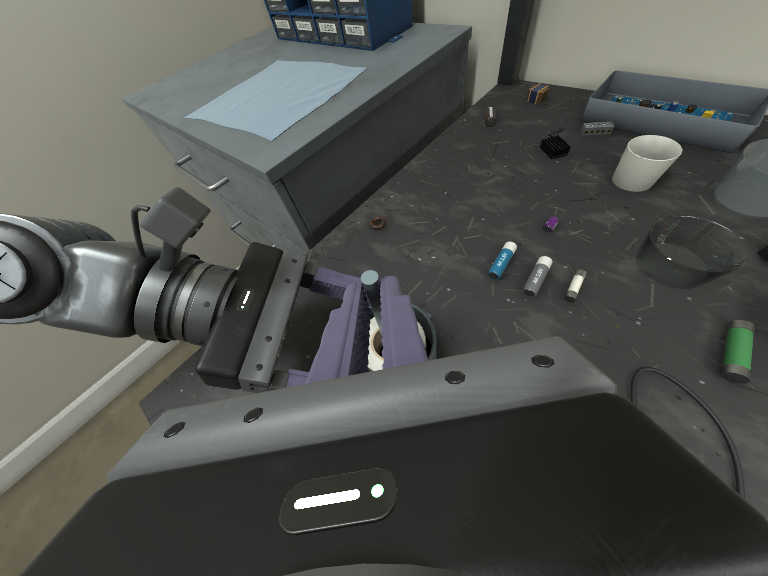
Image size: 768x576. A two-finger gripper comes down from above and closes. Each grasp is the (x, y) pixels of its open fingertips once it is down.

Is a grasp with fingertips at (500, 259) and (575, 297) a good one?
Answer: No

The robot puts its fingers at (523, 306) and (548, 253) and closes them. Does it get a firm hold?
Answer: Yes

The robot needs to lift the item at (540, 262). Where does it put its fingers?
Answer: [[519, 272], [553, 285]]

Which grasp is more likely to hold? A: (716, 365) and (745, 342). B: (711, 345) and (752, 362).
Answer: B

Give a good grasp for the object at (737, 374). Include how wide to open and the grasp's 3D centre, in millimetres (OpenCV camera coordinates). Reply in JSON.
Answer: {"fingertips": [[705, 341], [759, 362]], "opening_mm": 35, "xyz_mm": [296, 54, 236]}

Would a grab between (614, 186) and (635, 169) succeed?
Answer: Yes

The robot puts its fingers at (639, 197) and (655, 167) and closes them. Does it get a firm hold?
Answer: Yes

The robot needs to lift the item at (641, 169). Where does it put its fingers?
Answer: [[603, 176], [671, 183]]

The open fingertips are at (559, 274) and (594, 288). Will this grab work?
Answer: Yes

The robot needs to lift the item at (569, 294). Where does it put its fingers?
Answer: [[557, 281], [590, 293]]

